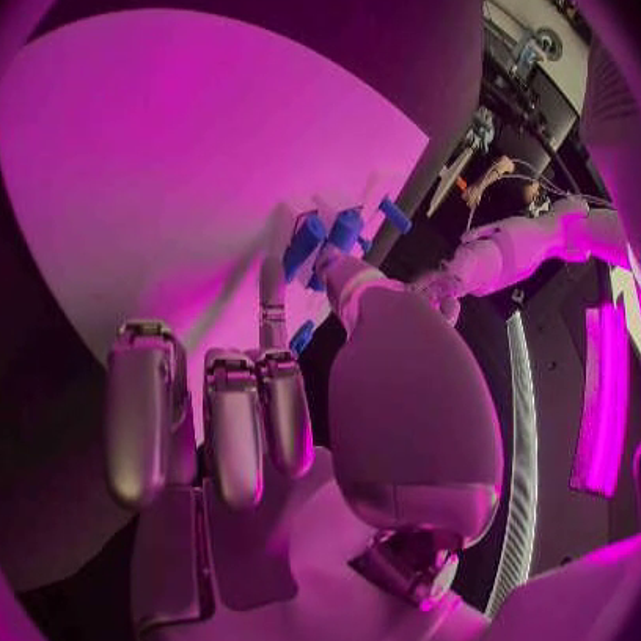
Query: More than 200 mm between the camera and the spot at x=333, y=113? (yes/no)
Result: no
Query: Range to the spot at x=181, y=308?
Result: 98 mm
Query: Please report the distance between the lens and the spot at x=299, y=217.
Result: 115 mm
